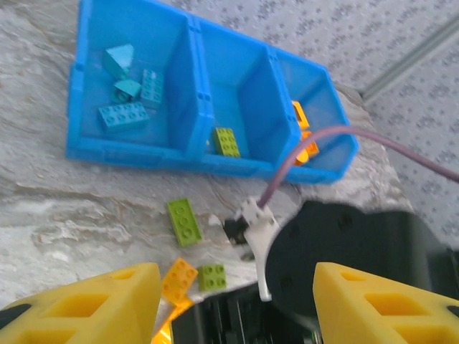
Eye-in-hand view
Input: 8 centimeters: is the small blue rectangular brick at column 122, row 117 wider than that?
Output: Nope.
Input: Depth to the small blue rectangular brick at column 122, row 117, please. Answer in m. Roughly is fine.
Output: 0.40 meters.
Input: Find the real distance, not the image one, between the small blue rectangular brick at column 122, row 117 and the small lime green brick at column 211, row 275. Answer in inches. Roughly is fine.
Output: 10 inches.
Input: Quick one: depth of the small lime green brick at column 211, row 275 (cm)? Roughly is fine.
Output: 36 centimeters.
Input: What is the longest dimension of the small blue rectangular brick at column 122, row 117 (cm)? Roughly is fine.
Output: 6 centimeters.
